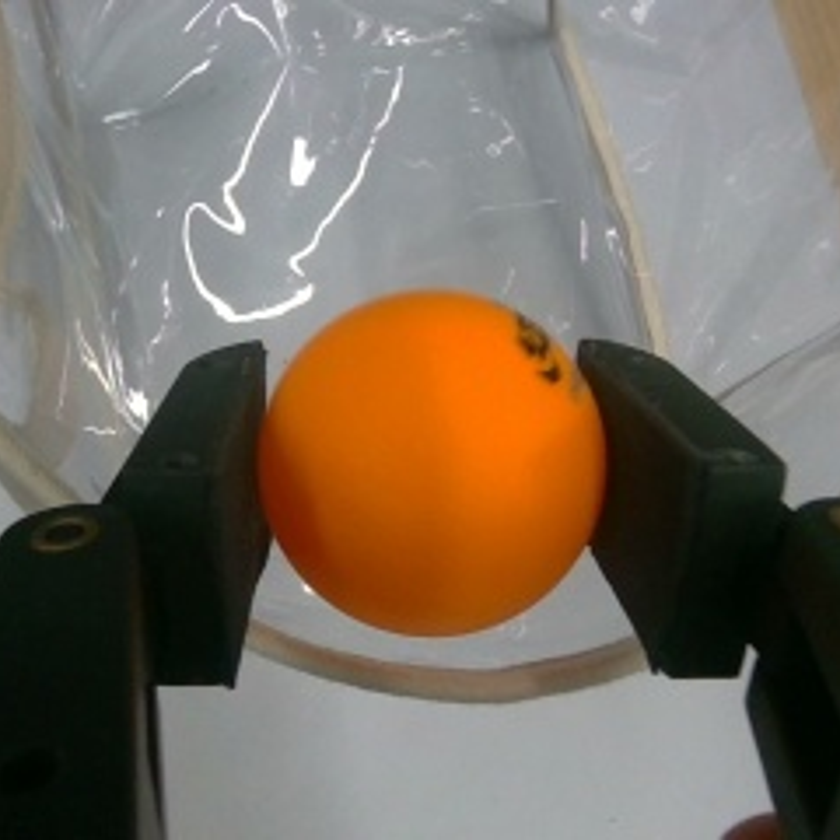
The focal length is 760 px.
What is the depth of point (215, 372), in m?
0.099
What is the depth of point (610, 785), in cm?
29.3
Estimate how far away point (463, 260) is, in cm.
33.7
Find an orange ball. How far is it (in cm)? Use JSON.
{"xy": [432, 439], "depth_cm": 8.2}
